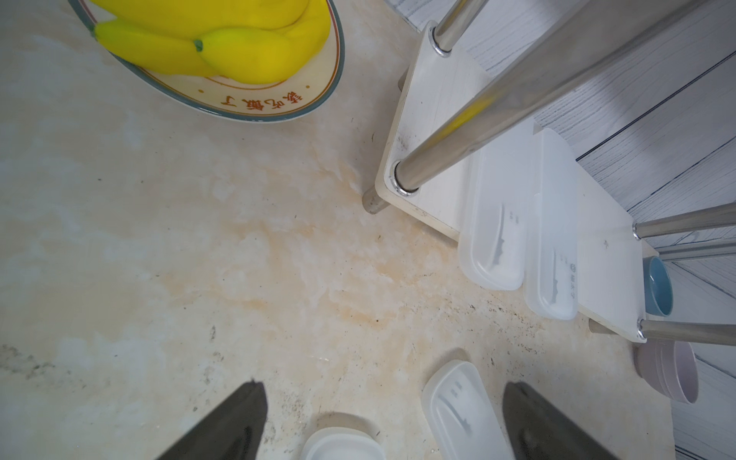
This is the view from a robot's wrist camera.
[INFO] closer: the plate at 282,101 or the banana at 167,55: The banana.
